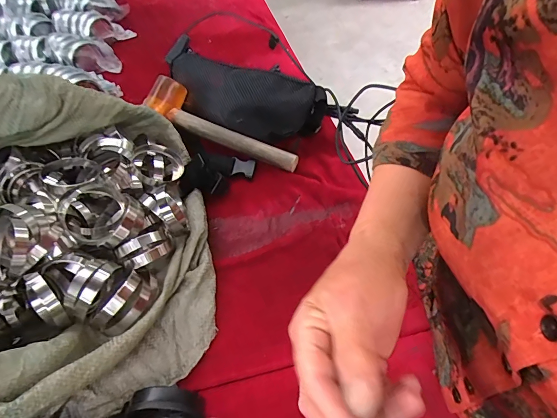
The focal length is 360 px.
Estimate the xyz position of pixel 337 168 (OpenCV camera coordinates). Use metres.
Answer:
(0.095, -0.066, 0.582)

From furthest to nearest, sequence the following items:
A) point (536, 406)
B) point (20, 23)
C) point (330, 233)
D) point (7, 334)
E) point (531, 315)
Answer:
point (20, 23) > point (330, 233) > point (7, 334) > point (536, 406) > point (531, 315)

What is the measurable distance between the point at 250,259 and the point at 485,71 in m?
0.351

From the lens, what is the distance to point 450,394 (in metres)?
0.334

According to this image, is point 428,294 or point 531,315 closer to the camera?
point 531,315

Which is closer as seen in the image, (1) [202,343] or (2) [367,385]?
(2) [367,385]

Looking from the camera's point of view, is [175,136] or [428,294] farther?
[175,136]

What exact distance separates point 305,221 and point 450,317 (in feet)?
0.877

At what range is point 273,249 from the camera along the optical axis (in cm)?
48.9

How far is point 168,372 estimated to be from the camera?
392mm

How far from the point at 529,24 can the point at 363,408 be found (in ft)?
0.642

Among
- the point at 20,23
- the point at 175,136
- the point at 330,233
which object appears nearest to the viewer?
the point at 330,233

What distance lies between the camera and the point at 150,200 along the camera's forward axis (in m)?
0.464

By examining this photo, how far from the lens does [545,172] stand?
172 mm

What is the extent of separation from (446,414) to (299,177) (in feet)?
1.165

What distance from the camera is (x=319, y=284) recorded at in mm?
243

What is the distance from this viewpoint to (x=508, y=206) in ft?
0.592

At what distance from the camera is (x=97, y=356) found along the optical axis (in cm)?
32.6

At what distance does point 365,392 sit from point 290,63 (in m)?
0.766

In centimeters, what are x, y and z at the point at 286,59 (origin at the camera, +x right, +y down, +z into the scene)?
(1.9, -33.8, 82.0)

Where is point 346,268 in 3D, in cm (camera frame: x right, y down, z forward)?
(4.5, 4.0, 24.2)

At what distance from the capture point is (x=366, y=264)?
23.7cm

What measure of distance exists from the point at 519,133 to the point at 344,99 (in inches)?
86.32
